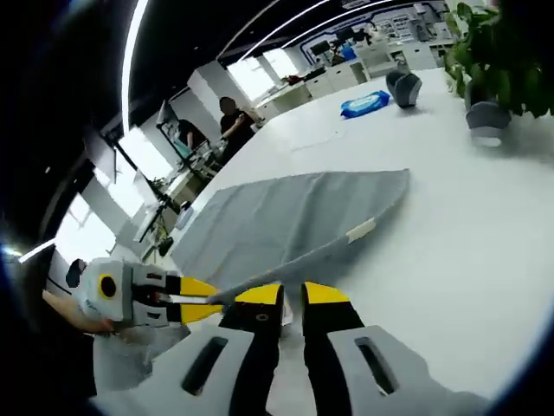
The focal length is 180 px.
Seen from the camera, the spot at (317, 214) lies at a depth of 315 millimetres.
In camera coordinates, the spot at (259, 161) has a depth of 691 millimetres.
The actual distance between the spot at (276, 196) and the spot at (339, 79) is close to 2520 millimetres.
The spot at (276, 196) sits 435 millimetres from the camera.
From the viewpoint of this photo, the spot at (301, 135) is 646 millimetres away.
